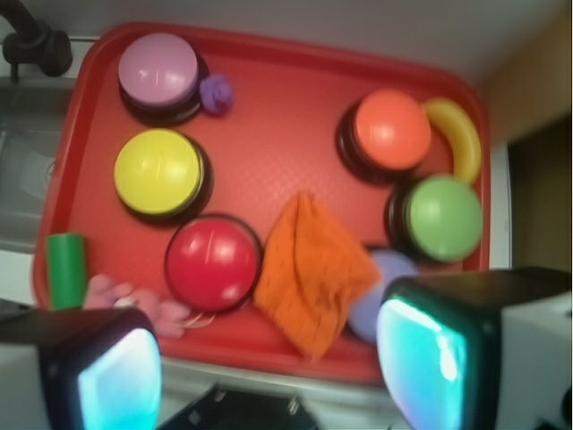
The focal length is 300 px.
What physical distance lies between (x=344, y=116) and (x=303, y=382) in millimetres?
244

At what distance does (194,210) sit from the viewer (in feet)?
0.85

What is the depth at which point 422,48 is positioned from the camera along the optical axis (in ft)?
0.89

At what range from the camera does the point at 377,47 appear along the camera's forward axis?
278 mm

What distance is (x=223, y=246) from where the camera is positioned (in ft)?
0.76

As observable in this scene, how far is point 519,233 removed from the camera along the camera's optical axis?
0.955 feet

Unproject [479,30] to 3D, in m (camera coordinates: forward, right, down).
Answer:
(0.238, 0.184, -0.168)

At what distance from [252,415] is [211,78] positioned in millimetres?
292

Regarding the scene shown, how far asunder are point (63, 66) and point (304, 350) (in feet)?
1.17

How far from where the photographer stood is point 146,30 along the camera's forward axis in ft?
0.90

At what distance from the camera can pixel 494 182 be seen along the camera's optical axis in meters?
0.30

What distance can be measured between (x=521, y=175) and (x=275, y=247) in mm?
281

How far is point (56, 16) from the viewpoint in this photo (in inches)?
10.51

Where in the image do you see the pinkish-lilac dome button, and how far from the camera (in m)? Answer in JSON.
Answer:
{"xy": [158, 69], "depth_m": 0.252}

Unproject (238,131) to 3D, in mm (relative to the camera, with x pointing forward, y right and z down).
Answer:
(283, -32, -85)
